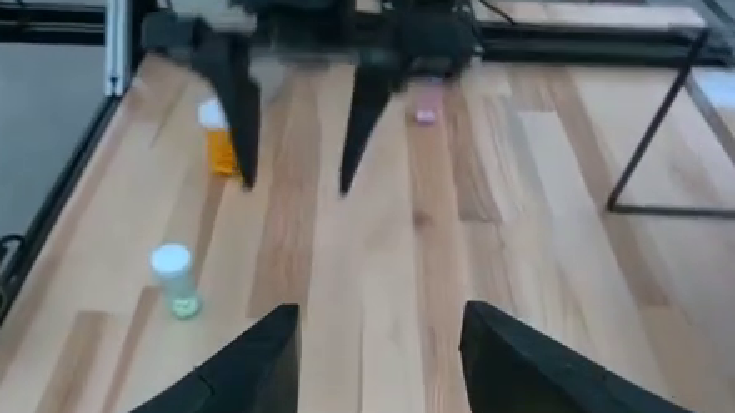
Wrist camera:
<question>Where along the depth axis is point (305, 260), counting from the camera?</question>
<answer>0.453 meters.</answer>
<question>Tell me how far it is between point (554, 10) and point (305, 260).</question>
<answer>0.571 meters.</answer>
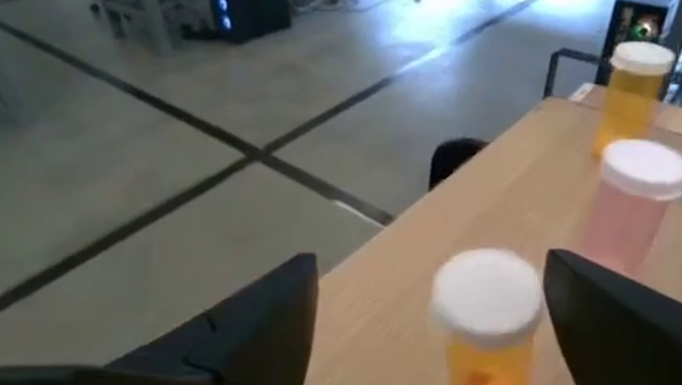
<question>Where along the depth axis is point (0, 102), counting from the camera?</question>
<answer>2.537 meters.</answer>
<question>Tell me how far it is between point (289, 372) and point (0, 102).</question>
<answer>3.007 meters.</answer>
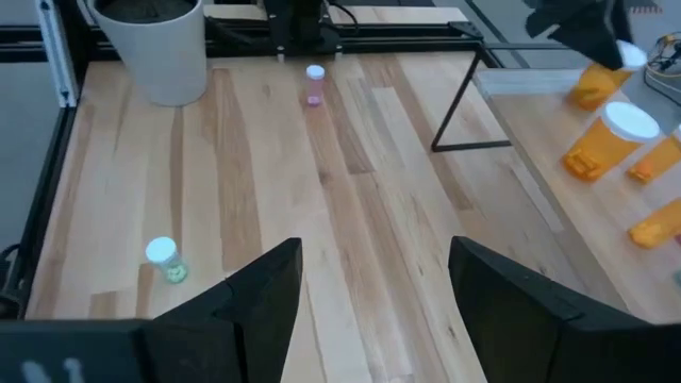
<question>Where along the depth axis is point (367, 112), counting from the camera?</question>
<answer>0.573 meters.</answer>
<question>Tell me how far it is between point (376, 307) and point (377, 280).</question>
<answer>0.033 meters.</answer>
